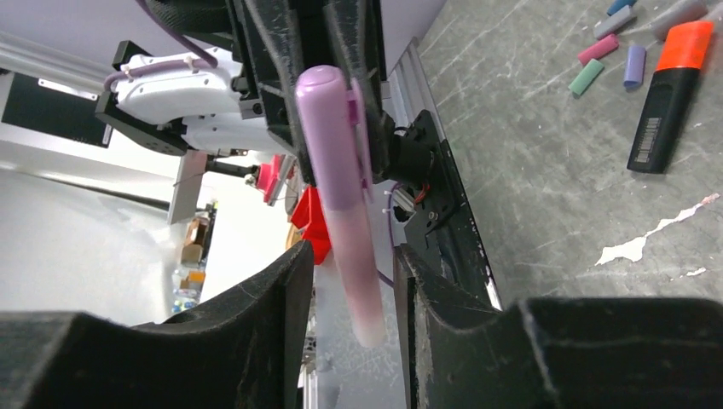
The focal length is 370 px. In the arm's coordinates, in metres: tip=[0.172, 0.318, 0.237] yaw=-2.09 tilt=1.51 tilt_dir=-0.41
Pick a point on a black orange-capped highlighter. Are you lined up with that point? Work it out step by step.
Black orange-capped highlighter: pixel (676, 76)
Going straight down, the gripper lands at: (663, 321)
Offset right in the image ≈ 0.079 m
Offset up in the image ≈ 0.145 m
Image right, in the arm's axes = (cos(yaw), sin(yaw)) = (cos(-2.09), sin(-2.09)) = (-0.496, -0.868)
Image up, in the arm's axes = (-sin(yaw), cos(yaw)) = (0.868, -0.496)
Move = offset right × image right + offset up × image up = 0.079 × (-0.496, -0.868) + 0.145 × (0.868, -0.496) = (0.087, -0.140) m
New position = tip + move = (0.172, 0.318) + (0.087, -0.140) = (0.259, 0.178) m
Distance to move = √(0.087² + (-0.140)²) = 0.165 m
Lined up (within 0.02 m)? 0.165 ≥ 0.02, so no
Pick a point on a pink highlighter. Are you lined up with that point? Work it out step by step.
Pink highlighter: pixel (330, 106)
Going straight down, the gripper lands at: (663, 321)
Offset right in the image ≈ 0.055 m (measured parallel to the ground, though from here the point appears left of the landing spot)
Offset up in the image ≈ 0.013 m
Image right, in the arm's axes = (cos(yaw), sin(yaw)) = (cos(-2.09), sin(-2.09)) = (-0.496, -0.868)
Image up, in the arm's axes = (-sin(yaw), cos(yaw)) = (0.868, -0.496)
Move = offset right × image right + offset up × image up = 0.055 × (-0.496, -0.868) + 0.013 × (0.868, -0.496) = (-0.016, -0.054) m
New position = tip + move = (0.172, 0.318) + (-0.016, -0.054) = (0.156, 0.264) m
Distance to move = √((-0.016)² + (-0.054)²) = 0.056 m
Lined up (within 0.02 m)? 0.056 ≥ 0.02, so no
